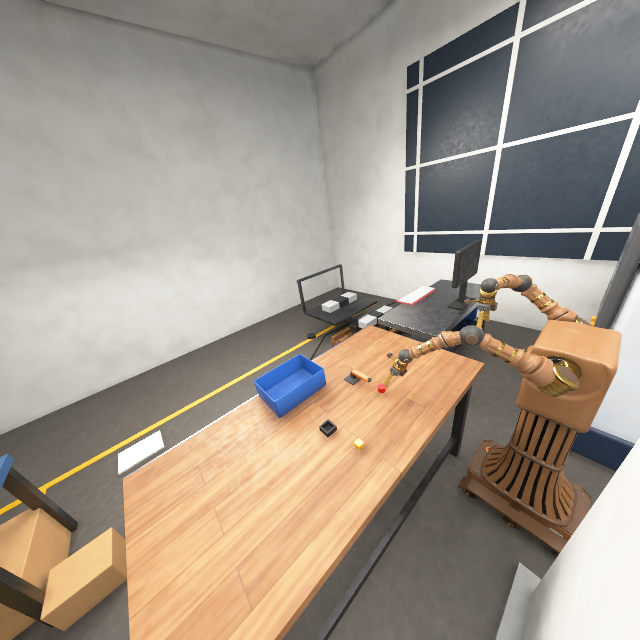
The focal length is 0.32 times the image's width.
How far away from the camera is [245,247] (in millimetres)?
4055

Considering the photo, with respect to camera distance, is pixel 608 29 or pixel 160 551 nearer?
pixel 160 551

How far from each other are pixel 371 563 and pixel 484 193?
376.3 centimetres

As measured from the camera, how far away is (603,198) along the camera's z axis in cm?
224.7

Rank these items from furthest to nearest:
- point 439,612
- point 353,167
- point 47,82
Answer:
point 353,167
point 47,82
point 439,612

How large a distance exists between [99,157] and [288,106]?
2929 mm

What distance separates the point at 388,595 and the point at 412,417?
961mm

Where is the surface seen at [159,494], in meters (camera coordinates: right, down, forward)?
(-0.702, 0.763, 1.016)

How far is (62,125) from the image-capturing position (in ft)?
8.13

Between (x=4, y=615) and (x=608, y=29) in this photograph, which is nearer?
(x=4, y=615)

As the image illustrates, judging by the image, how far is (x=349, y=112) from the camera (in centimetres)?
383.9

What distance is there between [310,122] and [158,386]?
5066 millimetres

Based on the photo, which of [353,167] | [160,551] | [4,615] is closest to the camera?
[160,551]

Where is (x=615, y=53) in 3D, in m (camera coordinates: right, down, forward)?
(2.446, -2.206, 1.922)

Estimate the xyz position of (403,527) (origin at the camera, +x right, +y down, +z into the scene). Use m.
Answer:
(0.525, 1.304, 1.459)

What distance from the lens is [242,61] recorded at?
11.005 ft

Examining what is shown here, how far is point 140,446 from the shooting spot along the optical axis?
2277 millimetres

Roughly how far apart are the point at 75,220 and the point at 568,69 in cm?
527.2

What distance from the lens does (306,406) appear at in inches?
52.91

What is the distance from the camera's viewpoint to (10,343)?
262.4cm

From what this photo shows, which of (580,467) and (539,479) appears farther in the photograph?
(580,467)

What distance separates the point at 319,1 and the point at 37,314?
4.90m

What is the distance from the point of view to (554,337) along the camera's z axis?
3.326 feet
